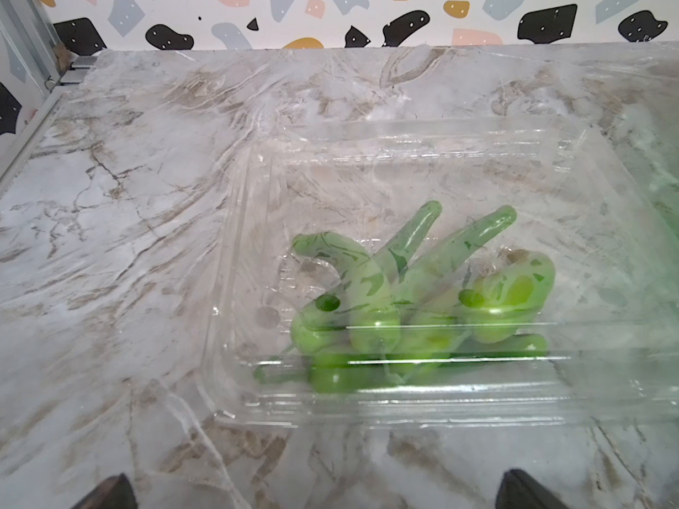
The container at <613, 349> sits 6.7 in from the gripper's fingertips.
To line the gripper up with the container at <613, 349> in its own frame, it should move 5.7 in right and 0.9 in down.
